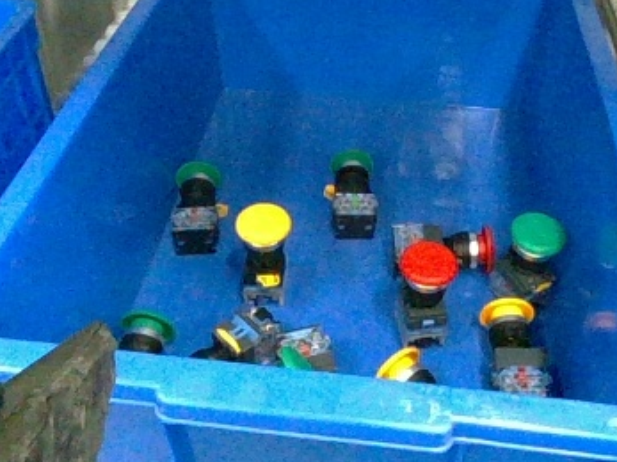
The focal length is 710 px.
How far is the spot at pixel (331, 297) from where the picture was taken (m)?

0.545 meters

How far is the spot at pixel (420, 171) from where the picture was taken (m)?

0.672 meters

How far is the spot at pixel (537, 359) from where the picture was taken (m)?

0.467 meters

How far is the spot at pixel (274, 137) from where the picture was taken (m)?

0.712 meters

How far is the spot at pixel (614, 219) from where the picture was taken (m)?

0.407 meters

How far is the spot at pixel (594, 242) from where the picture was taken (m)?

0.439 meters

